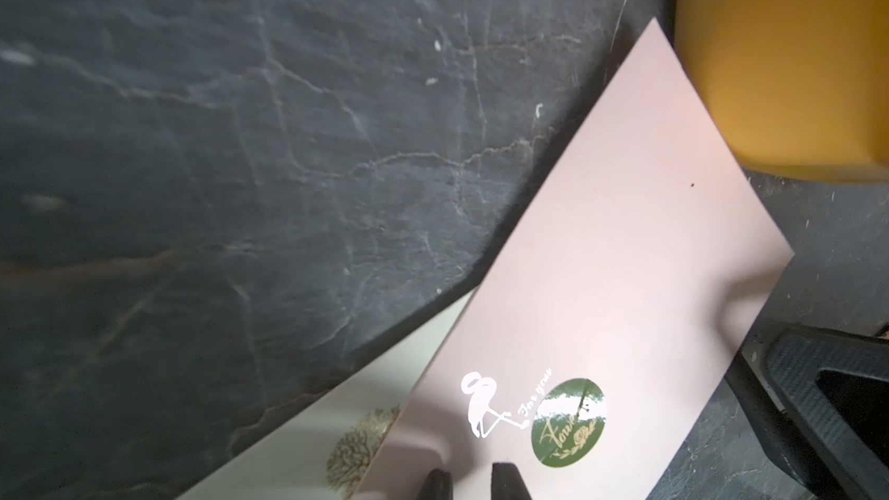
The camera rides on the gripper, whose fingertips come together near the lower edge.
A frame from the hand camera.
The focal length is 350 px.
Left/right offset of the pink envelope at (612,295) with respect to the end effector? right by 4.6 cm
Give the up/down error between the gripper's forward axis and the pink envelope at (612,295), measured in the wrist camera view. up by 3.5 cm
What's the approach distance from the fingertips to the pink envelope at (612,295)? approximately 4.0 cm
